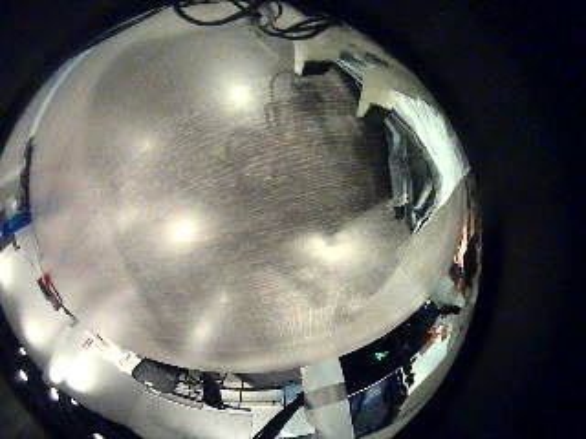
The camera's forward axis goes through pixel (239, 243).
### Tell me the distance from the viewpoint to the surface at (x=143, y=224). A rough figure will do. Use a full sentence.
From the viewpoint of this photo, the surface at (x=143, y=224) is 8 centimeters away.

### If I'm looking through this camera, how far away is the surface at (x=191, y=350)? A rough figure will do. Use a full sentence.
Relative to the camera, the surface at (x=191, y=350) sits at a depth of 15 centimeters.

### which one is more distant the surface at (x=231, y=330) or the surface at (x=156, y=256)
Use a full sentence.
Between the surface at (x=231, y=330) and the surface at (x=156, y=256), the more distant from the lens is the surface at (x=231, y=330).

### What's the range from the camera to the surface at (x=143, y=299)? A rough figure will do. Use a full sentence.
From the lens, the surface at (x=143, y=299) is about 12 centimeters away.

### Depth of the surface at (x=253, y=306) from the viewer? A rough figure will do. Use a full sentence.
The estimated depth of the surface at (x=253, y=306) from the camera is 10 centimeters.

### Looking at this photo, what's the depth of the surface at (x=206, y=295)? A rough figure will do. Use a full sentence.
From the lens, the surface at (x=206, y=295) is about 10 centimeters away.

